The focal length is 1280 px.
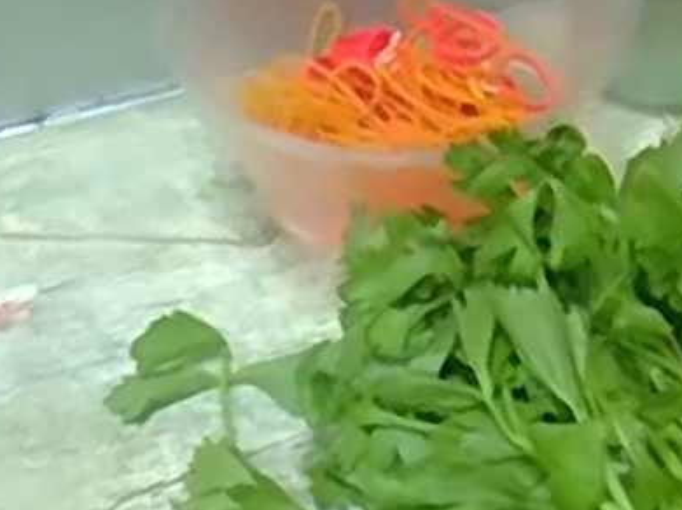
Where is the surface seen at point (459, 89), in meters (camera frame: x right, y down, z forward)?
(0.049, -0.067, 0.529)

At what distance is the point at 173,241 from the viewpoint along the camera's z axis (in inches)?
20.59

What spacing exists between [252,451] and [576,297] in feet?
0.413

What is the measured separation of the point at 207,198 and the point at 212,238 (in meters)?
0.023

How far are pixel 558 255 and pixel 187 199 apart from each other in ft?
0.619

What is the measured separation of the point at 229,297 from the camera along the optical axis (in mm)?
499

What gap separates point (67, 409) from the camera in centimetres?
47.0

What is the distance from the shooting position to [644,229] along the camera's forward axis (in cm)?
40.6

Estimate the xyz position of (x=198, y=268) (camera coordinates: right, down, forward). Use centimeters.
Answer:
(-5.6, 0.5, 50.9)

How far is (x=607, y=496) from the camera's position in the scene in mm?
370

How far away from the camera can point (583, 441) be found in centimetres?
37.3

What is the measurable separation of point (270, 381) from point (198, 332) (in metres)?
0.033

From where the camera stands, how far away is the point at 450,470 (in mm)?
384

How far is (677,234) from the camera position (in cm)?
41.1

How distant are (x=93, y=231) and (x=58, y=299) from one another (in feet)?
0.121

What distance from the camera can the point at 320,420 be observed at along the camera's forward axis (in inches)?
17.51

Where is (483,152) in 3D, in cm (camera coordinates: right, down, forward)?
(4.5, -3.2, 40.2)
